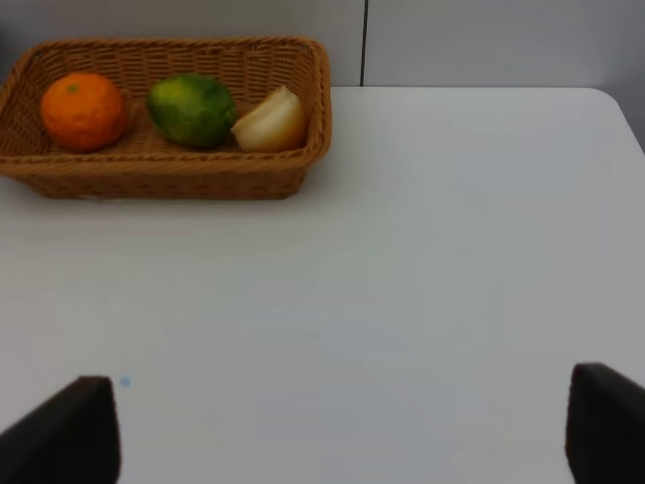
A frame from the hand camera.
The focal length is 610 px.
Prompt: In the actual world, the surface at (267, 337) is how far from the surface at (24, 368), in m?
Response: 0.169 metres

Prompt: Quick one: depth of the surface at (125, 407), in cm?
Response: 40.5 centimetres

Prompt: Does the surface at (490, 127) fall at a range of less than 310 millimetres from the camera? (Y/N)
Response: N

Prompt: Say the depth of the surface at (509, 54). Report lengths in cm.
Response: 65.5 centimetres

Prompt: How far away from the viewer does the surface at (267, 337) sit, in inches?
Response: 17.5 inches

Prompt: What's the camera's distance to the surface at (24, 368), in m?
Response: 0.427 metres

